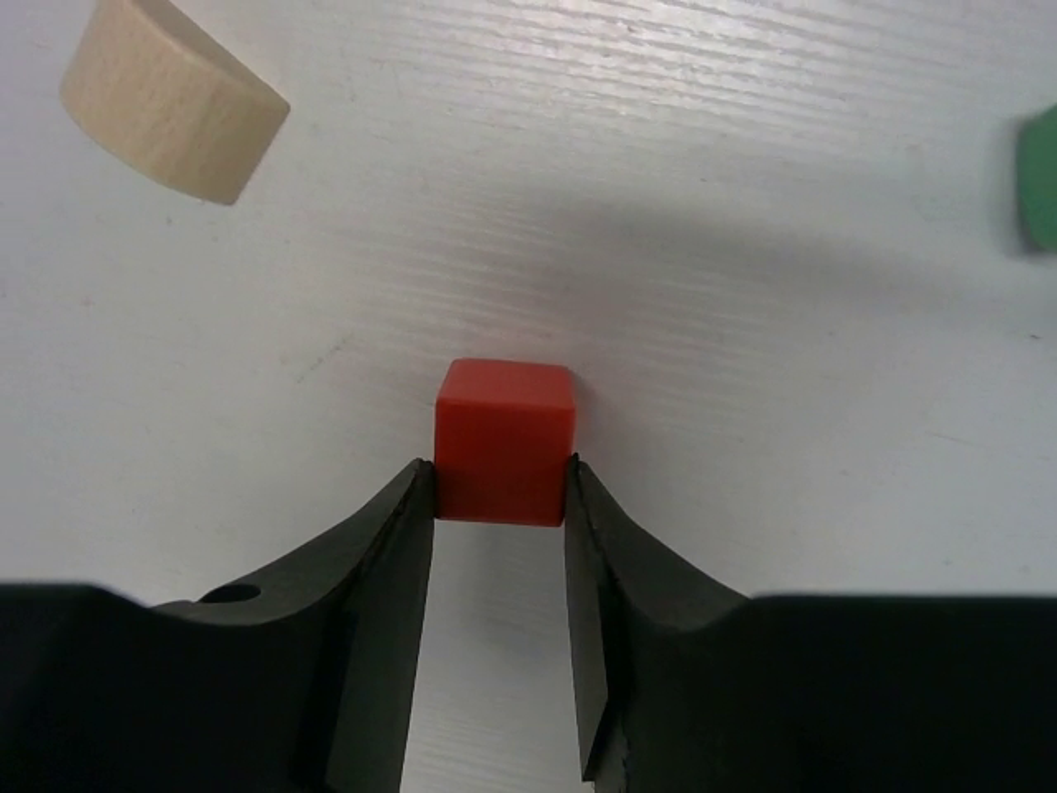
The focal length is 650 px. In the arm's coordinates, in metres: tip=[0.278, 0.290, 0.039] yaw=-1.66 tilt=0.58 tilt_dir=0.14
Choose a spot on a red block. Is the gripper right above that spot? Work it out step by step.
Red block: pixel (504, 412)
Going straight down, the gripper lands at: (501, 478)
Error right in the picture: about 0.002 m
Error up in the picture: about 0.018 m
Picture right, in the arm's axes = (cos(yaw), sin(yaw)) = (cos(-1.66), sin(-1.66)) = (-0.089, -0.996)
Picture up, in the arm's axes = (-sin(yaw), cos(yaw)) = (0.996, -0.089)
Move = error right * picture right + error up * picture up = 0.002 * (-0.089, -0.996) + 0.018 * (0.996, -0.089) = (0.018, -0.004) m
Target = tip + move = (0.278, 0.290) + (0.018, -0.004) = (0.296, 0.286) m
Distance to move = sqrt(0.018^2 + (-0.004)^2) = 0.018 m
Lined up (within 0.02 m)? 0.018 < 0.02, so yes
